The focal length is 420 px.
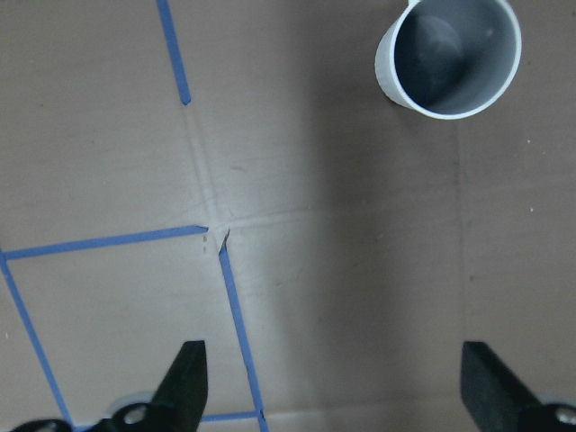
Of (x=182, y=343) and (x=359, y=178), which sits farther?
(x=182, y=343)

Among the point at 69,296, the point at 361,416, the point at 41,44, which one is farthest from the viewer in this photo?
the point at 361,416

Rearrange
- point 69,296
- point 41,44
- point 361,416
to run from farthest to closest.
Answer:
point 361,416 > point 69,296 > point 41,44

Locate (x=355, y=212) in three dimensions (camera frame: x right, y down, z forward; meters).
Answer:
(0.062, -0.002, 0.406)

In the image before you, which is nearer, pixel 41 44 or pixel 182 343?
pixel 41 44

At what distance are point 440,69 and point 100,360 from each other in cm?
46.9

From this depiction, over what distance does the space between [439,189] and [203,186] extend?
0.226 metres

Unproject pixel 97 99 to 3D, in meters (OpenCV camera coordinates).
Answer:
(-0.180, -0.107, 0.385)

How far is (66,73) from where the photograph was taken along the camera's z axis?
37.8 cm

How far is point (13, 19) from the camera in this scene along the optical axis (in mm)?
366

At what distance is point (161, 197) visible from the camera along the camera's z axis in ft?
1.351

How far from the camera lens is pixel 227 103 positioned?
14.95 inches

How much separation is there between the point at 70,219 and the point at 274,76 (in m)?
0.251

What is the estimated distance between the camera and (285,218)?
41.2 cm

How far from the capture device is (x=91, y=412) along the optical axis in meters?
0.500

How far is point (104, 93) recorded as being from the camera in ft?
1.255

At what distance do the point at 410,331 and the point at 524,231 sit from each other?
0.152 m

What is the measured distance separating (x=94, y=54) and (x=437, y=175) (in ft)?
1.090

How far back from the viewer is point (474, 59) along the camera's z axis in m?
0.329

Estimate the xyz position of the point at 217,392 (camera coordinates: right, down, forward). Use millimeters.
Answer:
(-86, 206, 482)

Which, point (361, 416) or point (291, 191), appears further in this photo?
point (361, 416)

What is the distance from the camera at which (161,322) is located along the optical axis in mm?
456

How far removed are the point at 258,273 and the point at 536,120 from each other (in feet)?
0.978
